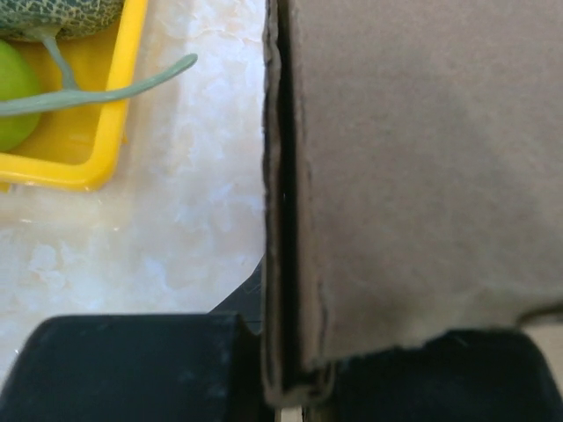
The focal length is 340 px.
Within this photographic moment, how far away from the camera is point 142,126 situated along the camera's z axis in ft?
0.823

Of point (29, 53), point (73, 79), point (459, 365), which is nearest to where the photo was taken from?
point (459, 365)

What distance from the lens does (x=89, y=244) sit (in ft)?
0.726

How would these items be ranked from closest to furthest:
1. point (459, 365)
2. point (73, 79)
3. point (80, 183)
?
point (459, 365) < point (80, 183) < point (73, 79)

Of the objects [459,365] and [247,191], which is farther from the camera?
[247,191]

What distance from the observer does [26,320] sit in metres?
0.201

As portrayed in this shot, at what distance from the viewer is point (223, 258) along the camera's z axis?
0.813ft

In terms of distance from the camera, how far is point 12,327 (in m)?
0.198

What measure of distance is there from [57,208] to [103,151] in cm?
7.3

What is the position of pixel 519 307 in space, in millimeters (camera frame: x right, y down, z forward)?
(24, 10, 35)

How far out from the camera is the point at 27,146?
0.219 metres

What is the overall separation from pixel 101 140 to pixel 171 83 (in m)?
0.106

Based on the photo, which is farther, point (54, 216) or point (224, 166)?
point (224, 166)

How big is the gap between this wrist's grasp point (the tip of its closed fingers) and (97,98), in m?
0.132

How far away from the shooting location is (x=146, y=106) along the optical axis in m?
0.255

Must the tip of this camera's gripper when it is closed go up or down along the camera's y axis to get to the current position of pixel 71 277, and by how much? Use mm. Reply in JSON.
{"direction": "down", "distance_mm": 22}

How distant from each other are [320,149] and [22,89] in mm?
216

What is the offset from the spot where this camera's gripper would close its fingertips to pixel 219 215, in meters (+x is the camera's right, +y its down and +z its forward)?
(-0.050, -0.016, 0.105)

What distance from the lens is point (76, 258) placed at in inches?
8.54

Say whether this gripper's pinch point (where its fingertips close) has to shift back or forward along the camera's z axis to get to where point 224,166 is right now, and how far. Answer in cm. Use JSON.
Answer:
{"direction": "forward", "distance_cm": 11.5}

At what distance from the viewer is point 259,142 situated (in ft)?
0.910

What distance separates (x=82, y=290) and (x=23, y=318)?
0.109 feet

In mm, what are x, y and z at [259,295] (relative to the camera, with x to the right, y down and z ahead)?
(-7, 23, 93)

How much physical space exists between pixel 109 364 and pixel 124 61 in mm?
204

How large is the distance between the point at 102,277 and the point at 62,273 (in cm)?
2.3

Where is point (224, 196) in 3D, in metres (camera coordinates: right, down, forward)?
(-0.046, -0.011, 0.259)

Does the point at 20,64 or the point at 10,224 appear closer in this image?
the point at 20,64
